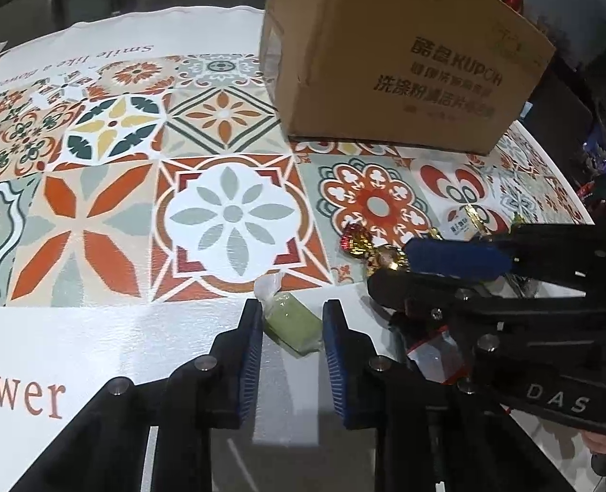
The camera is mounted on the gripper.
Depth of the spot at [251, 335] from the viewer (cm)? Roughly is fine. Leave out the unit.
Answer: 10
Not the pixel distance, the real one: how far is the spot at [79, 33] from the spot at [147, 82] (cm)? Roughly is fine. Leave out the unit.
Answer: 34
Distance from camera: which is greater, the spot at [147, 82] or the spot at [354, 66]?
Answer: spot at [147, 82]
Can you tell me whether the spot at [96, 220] or the spot at [93, 68] is closer to the camera?
Answer: spot at [96, 220]
